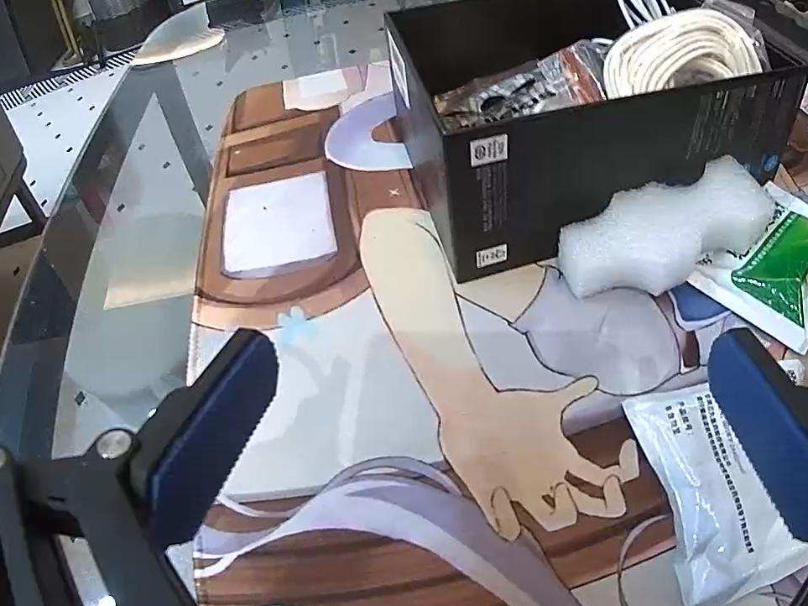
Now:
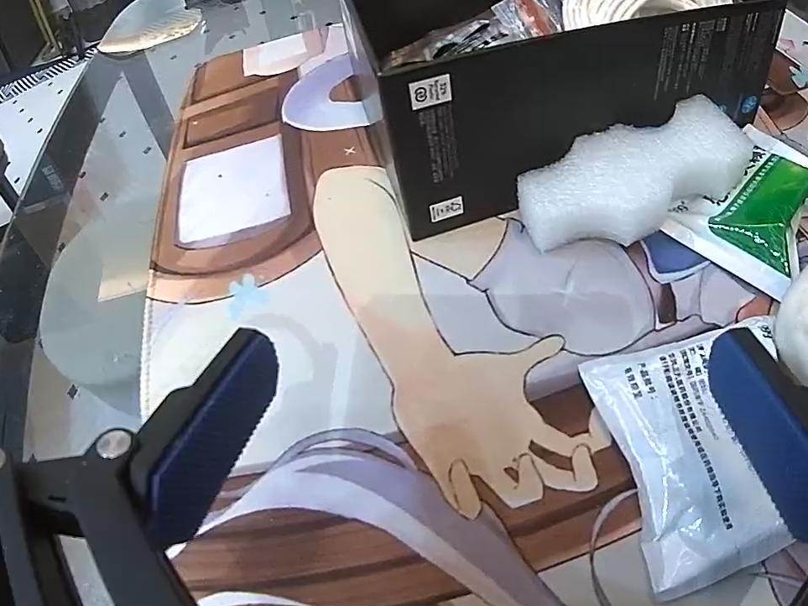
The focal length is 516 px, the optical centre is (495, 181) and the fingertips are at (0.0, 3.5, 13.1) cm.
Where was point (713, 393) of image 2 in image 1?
[725, 413]
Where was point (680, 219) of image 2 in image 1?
[705, 271]
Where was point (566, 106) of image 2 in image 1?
[607, 165]
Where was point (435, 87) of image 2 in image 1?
[493, 146]
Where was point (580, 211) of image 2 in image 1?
[616, 263]
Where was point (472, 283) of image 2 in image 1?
[514, 325]
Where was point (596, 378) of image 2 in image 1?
[639, 415]
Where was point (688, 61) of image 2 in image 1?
[719, 125]
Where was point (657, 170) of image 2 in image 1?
[687, 227]
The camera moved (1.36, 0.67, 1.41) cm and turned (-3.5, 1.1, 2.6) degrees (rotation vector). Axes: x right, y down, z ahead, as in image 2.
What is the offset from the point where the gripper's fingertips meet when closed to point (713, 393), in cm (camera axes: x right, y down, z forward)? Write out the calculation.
Match in image 1: (725, 413)
Lens distortion: too large to triangulate
Depth ≈ 10.4 cm
Right of the camera ≈ 5.0 cm
Down from the camera ≈ 4.9 cm
Offset = (right, down, depth) - fingertips = (5.0, 4.9, 10.4) - (0.0, 3.5, 13.1) = (5.0, 1.4, -2.7) cm
Between the fingers? no
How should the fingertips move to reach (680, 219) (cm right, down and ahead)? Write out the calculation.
Match in image 1: (705, 271)
Lens distortion: too large to triangulate
Depth ≈ 18.8 cm
Right of the camera ≈ 7.1 cm
Down from the camera ≈ 1.4 cm
Offset = (right, down, depth) - fingertips = (7.1, 1.4, 18.8) - (0.0, 3.5, 13.1) = (7.1, -2.1, 5.7) cm
Between the fingers? no
